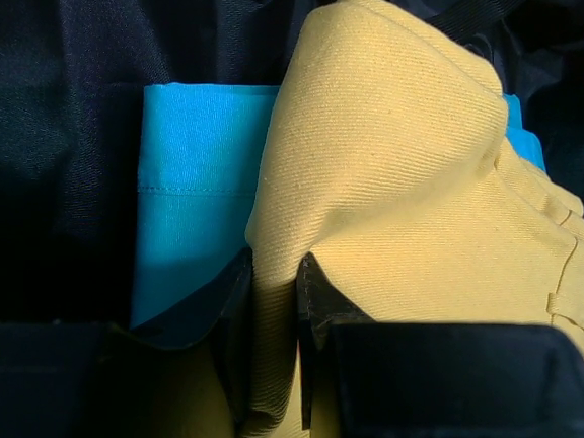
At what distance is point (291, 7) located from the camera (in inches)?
8.54

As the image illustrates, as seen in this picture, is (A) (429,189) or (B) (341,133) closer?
(B) (341,133)

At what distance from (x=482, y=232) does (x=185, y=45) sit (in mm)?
168

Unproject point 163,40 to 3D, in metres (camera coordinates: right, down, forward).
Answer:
(-0.059, -0.083, 0.182)

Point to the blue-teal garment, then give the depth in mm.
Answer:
(193, 191), 148 mm

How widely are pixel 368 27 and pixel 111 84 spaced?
10.9cm

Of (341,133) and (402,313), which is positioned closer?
(341,133)

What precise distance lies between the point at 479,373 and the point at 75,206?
17.2 centimetres

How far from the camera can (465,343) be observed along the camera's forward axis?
0.110 feet

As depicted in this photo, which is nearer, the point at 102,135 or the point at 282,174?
the point at 282,174

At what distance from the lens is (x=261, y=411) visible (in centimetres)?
12.0

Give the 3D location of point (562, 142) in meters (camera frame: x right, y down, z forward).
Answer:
(0.206, -0.058, 0.300)

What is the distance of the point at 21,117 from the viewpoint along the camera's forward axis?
0.509 ft

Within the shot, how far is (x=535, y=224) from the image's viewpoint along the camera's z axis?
197 mm

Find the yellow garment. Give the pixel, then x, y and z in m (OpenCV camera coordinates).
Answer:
[380,170], at (0.031, -0.017, 0.140)

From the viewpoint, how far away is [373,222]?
16.0 centimetres

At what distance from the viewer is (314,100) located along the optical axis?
136mm

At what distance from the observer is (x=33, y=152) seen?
0.158 meters

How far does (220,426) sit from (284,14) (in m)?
0.207
